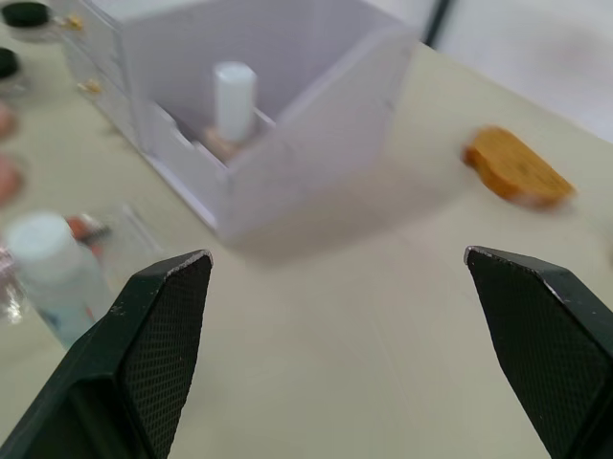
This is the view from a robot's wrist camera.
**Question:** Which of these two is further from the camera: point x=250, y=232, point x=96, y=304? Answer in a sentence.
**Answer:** My answer is point x=250, y=232.

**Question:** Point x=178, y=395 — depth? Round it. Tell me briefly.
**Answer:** Close to 7 cm.

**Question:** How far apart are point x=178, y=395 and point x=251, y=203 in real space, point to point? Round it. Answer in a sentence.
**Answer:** I get 22 cm.

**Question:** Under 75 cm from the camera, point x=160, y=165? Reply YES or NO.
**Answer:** YES.

